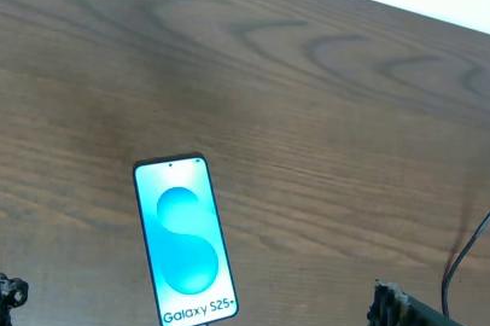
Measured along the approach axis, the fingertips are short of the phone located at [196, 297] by 204 millimeters.
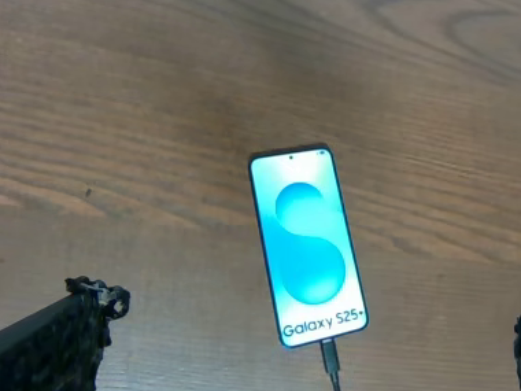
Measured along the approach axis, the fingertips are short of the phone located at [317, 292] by 212 millimeters.
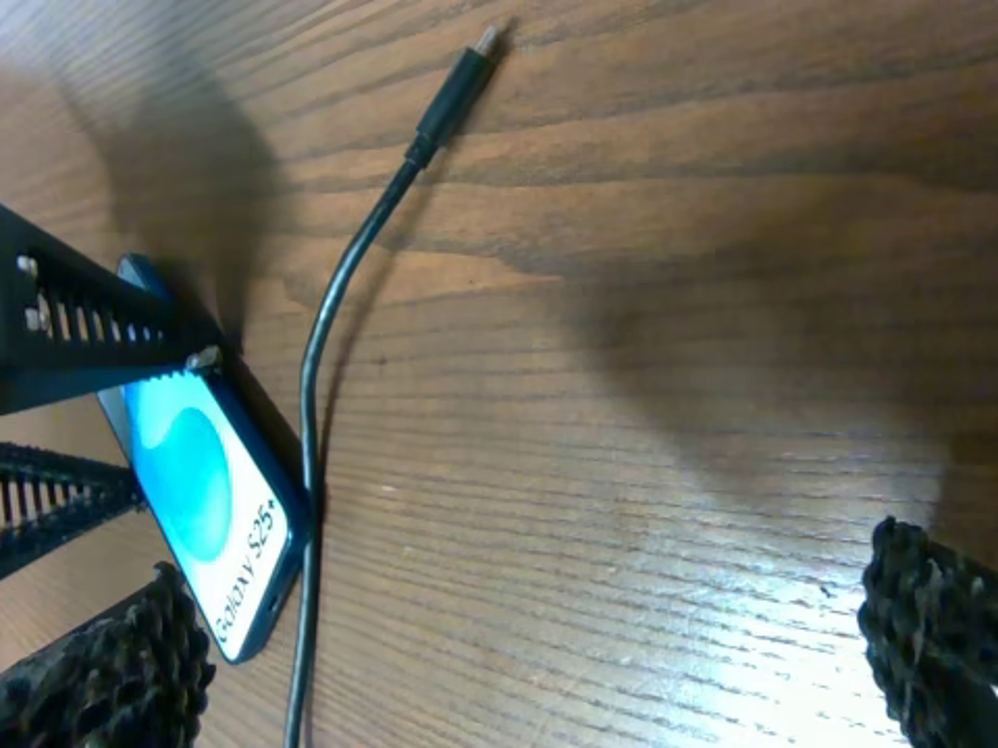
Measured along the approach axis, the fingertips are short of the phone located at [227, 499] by 114 millimeters.
